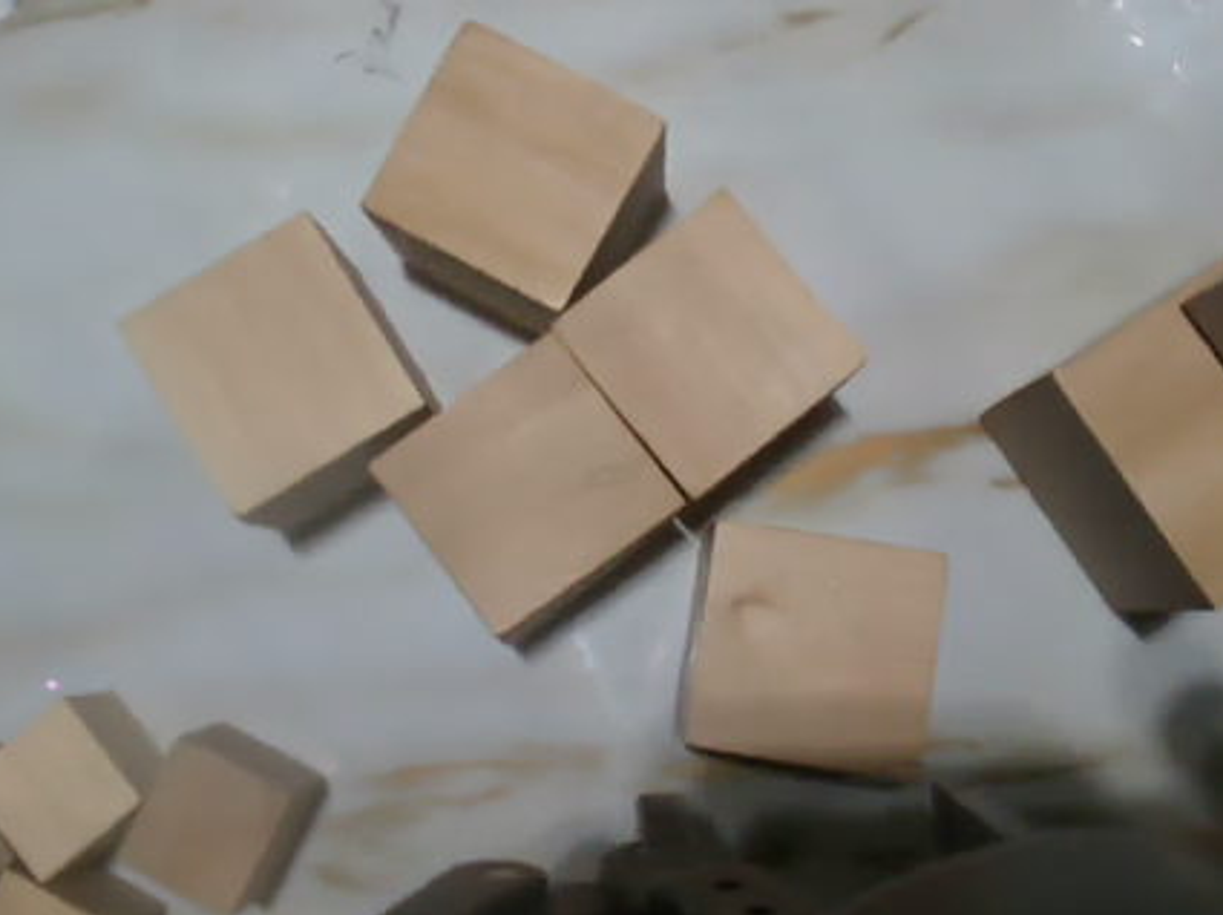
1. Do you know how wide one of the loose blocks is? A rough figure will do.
5 cm
